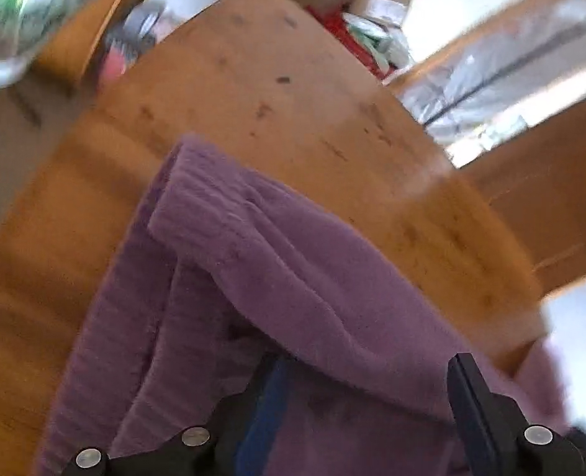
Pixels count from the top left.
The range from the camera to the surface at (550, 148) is 156 centimeters.
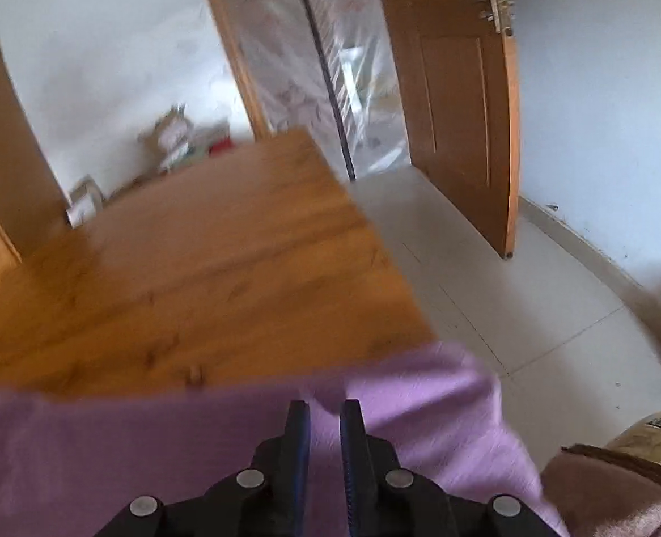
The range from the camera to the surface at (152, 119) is 127 centimeters.
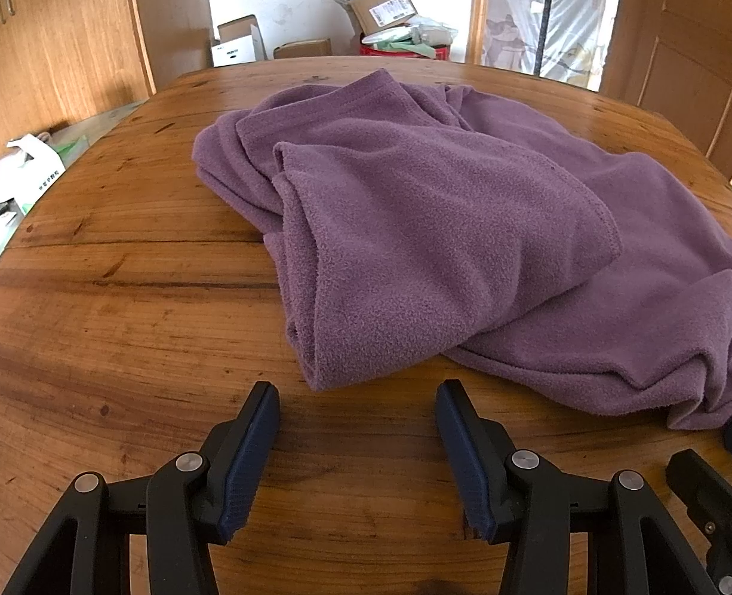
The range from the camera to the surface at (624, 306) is 14 centimeters.
